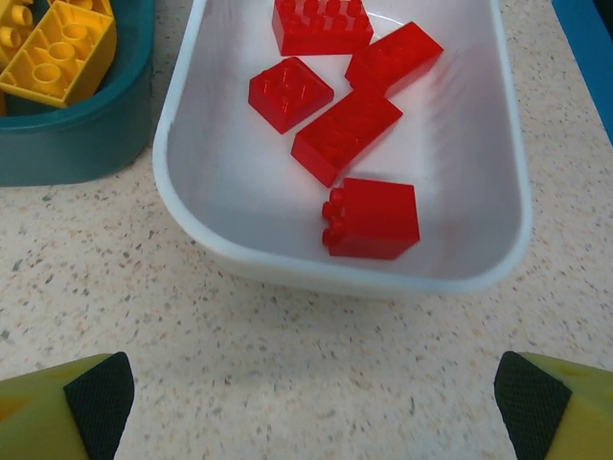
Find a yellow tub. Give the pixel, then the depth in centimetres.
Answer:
no yellow tub in view
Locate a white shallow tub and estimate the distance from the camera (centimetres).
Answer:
(287, 264), 13.3 cm
